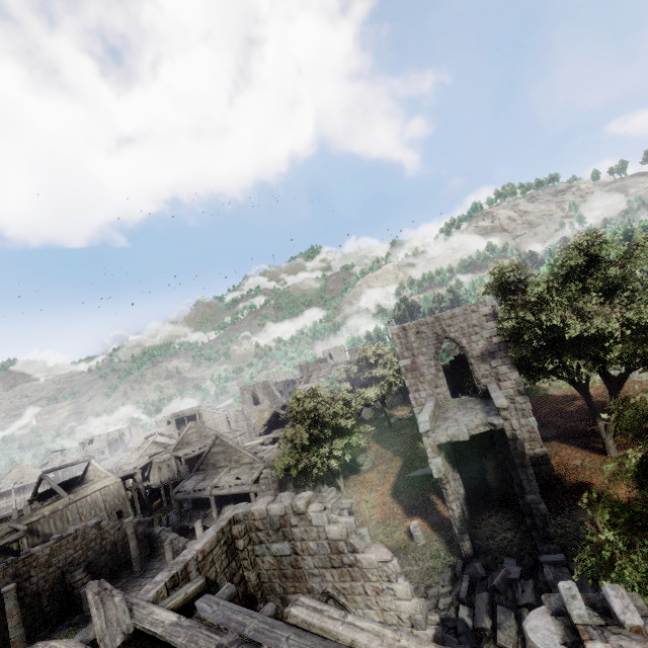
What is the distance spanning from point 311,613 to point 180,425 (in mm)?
70069

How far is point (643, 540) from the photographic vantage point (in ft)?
19.5

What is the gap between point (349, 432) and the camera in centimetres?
2125

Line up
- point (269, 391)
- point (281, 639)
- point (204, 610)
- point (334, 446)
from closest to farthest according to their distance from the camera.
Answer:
point (281, 639), point (204, 610), point (334, 446), point (269, 391)

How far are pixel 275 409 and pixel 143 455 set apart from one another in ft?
88.8

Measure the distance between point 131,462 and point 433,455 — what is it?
51858mm

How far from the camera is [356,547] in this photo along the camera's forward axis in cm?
992

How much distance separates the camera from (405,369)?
1994cm

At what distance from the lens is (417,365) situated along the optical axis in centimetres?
1967

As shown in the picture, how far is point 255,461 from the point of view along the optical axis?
2811cm

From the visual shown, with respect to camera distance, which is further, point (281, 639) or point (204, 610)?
point (204, 610)

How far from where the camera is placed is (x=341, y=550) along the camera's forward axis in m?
10.1

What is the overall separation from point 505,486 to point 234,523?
1387 cm

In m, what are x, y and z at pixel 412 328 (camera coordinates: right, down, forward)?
(5.41, 0.28, 19.80)

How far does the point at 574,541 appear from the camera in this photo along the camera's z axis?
13484mm

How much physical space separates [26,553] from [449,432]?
1088 inches

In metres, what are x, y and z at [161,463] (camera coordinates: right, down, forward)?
(-22.59, 19.35, 45.03)

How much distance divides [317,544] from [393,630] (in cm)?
415

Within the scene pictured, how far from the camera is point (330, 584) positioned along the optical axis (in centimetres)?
1020

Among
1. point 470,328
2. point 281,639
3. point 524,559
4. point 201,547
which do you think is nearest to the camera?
point 281,639

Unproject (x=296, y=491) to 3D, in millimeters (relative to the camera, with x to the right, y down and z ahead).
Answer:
(-1861, 11200, 21656)

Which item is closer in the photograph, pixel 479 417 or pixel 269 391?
pixel 479 417

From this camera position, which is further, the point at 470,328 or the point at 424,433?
the point at 470,328
